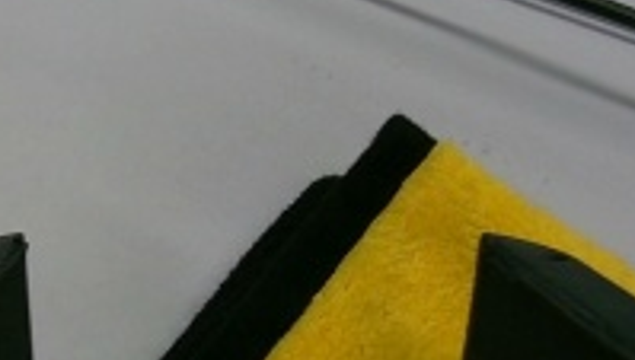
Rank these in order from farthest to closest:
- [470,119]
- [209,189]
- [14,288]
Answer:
[470,119]
[209,189]
[14,288]

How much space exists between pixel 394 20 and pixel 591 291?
0.124 m

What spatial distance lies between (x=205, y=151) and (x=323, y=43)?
0.046 meters

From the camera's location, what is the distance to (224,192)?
158mm

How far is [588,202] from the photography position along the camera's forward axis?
0.170 meters

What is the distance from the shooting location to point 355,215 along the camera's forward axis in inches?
6.13

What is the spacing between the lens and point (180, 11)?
188 millimetres

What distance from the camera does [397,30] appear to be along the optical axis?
0.635ft

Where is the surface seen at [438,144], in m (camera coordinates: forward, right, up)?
(0.171, 0.027, 0.008)

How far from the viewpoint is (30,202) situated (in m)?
0.149

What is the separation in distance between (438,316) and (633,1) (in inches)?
4.73

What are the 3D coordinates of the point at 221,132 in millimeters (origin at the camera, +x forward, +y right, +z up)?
(167, -23, 11)

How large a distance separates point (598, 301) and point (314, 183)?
87 millimetres

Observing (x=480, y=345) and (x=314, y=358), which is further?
(x=314, y=358)

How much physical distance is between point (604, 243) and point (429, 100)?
0.169 feet

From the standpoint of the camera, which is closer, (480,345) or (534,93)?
(480,345)

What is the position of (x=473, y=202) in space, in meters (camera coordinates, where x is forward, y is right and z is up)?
(0.159, 0.033, -0.005)

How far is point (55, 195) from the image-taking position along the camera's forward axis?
150 mm

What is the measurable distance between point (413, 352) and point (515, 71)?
8.7cm

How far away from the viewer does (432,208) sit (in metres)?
0.156

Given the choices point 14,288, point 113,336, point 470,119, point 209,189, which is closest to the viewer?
point 14,288

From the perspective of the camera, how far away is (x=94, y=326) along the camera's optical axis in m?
0.135

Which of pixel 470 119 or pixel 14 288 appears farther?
pixel 470 119
